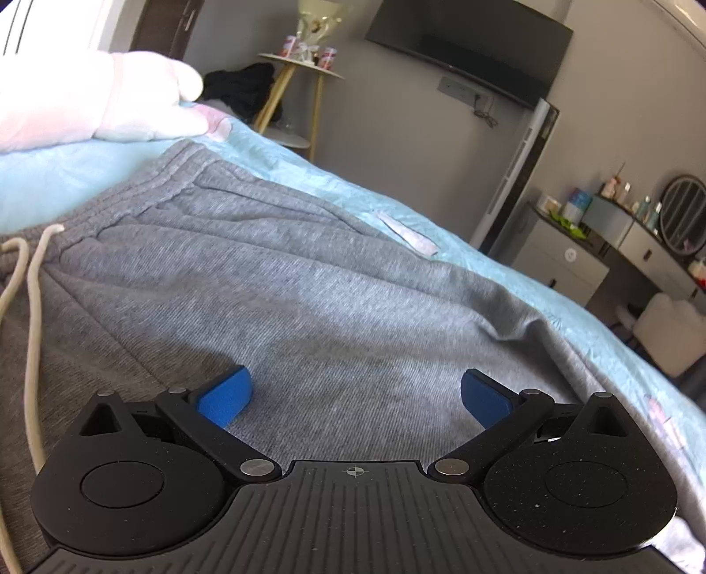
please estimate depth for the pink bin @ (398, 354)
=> This image doesn't seem to have a pink bin in it.
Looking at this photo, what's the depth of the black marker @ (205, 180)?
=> This photo doesn't show any black marker.
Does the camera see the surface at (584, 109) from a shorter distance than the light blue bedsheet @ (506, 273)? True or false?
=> False
